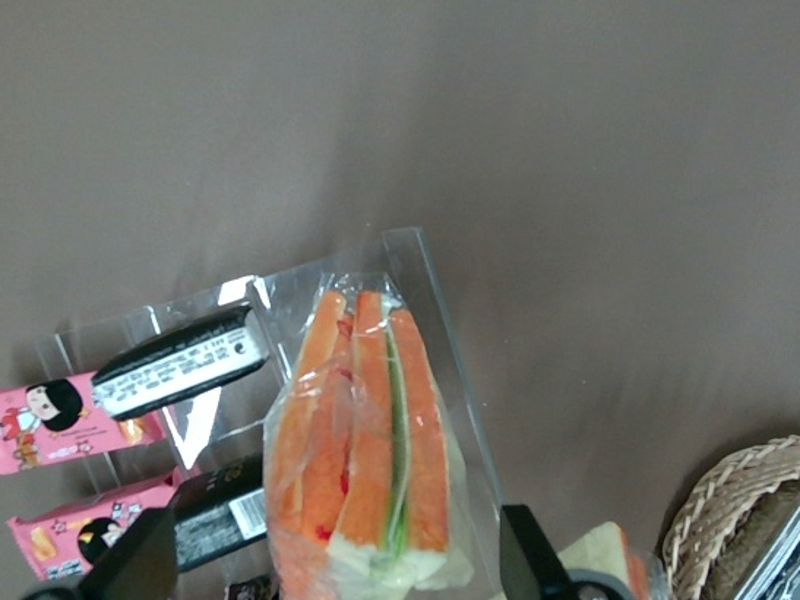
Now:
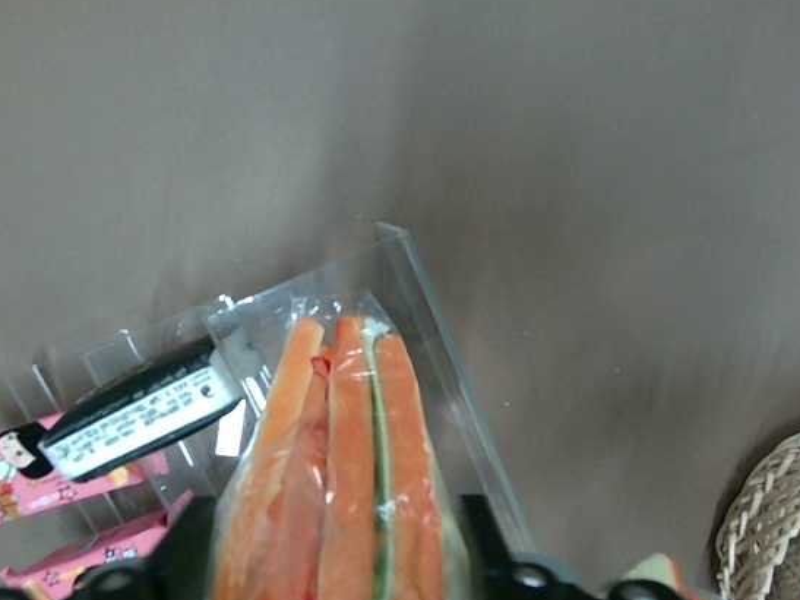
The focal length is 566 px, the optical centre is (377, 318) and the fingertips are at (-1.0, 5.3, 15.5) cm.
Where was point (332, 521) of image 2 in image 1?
[362, 424]
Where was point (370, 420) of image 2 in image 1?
[387, 367]
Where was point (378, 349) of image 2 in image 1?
[393, 317]
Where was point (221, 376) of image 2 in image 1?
[253, 336]
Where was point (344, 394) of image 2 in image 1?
[366, 347]
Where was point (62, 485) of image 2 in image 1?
[80, 439]
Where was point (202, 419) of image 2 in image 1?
[233, 372]
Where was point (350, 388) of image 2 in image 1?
[370, 343]
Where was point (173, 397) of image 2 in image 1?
[210, 351]
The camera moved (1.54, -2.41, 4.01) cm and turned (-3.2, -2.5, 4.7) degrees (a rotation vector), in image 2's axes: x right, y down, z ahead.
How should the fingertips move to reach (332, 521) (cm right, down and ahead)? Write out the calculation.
Match in image 1: (362, 424)
Lens distortion: small
Without the rotation = (362, 424) rotated by (3.2, 2.5, -4.7) degrees = (394, 391)
Shift in y = 391 - 521 = -130 px
Pixels from centre = 391 - 318 = 73 px
Depth = (focal length * move down - pixels from centre * move ahead) / shift = (566 * (-2.41) - 73 * 4.01) / (-130) = (-1364.06 - 292.73) / (-130) = -1656.79 / (-130) = 12.7 cm
Right of the camera = (x - centre x) * depth / focal length = (332 - 377) * 12.7 / 566 = -1.0 cm
Down from the camera = (y - centre y) * depth / focal length = (521 - 318) * 12.7 / 566 = 4.6 cm
From the fingertips = (right, down, depth) - fingertips = (-1.0, 4.6, 12.7) - (-1.0, 5.3, 15.5) = (0.0, -0.7, -2.8) cm
If I closed now, would that point be between the fingertips? maybe
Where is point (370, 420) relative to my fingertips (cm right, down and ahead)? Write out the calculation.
Match in image 1: (387, 367)
Lens distortion: small
Without the rotation = (387, 367) rotated by (3.2, 2.5, -4.7) degrees = (414, 333)
Shift in y = 333 - 420 = -87 px
Pixels from centre = 333 - 318 = 15 px
Depth = (focal length * move down - pixels from centre * move ahead) / shift = (566 * (-2.41) - 15 * 4.01) / (-87) = (-1364.06 - 60.15) / (-87) = -1424.21 / (-87) = 16.4 cm
Right of the camera = (x - centre x) * depth / focal length = (370 - 377) * 16.4 / 566 = -0.2 cm
Down from the camera = (y - centre y) * depth / focal length = (420 - 318) * 16.4 / 566 = 3.0 cm
From the fingertips = (right, down, depth) - fingertips = (-0.2, 3.0, 16.4) - (-1.0, 5.3, 15.5) = (0.8, -2.3, 0.9) cm
If I closed now, would that point be between the fingertips? no
